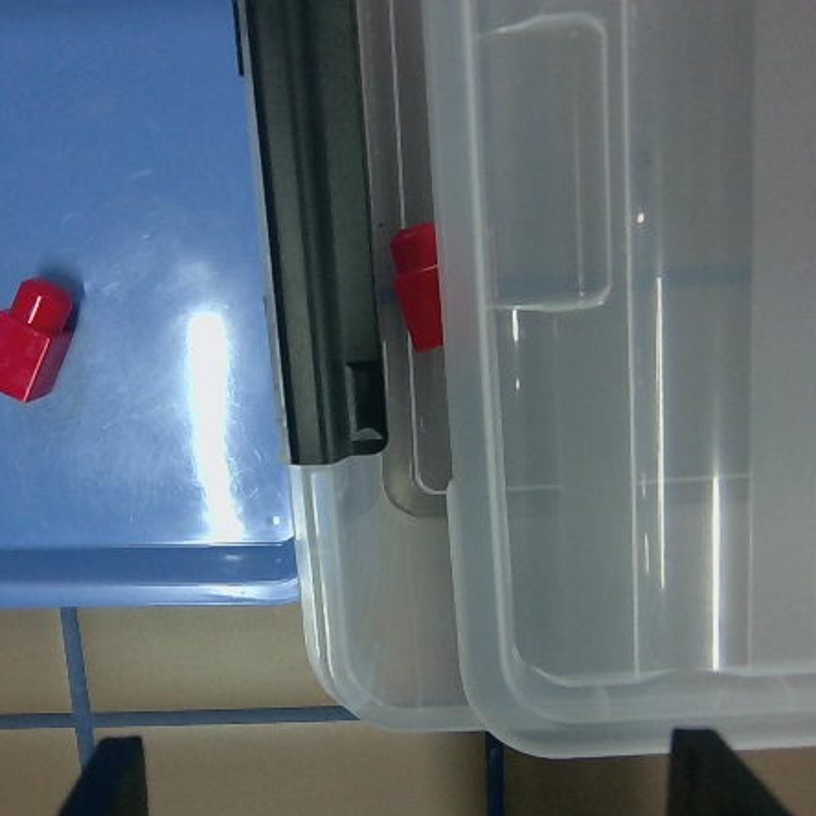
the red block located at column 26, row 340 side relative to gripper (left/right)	left
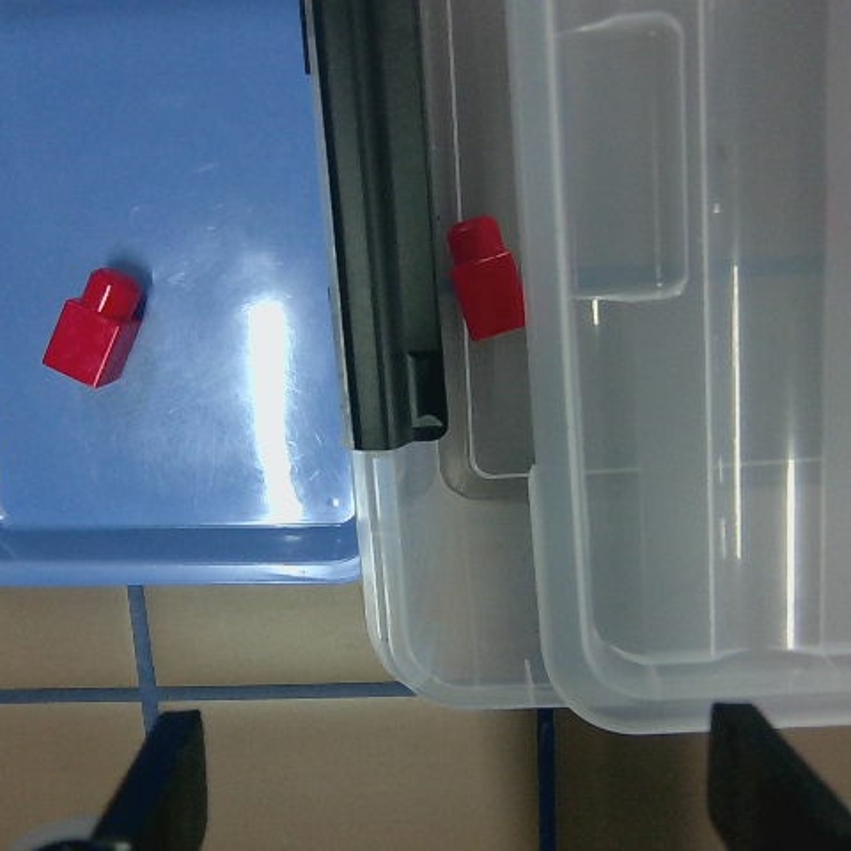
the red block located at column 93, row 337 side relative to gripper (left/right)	left
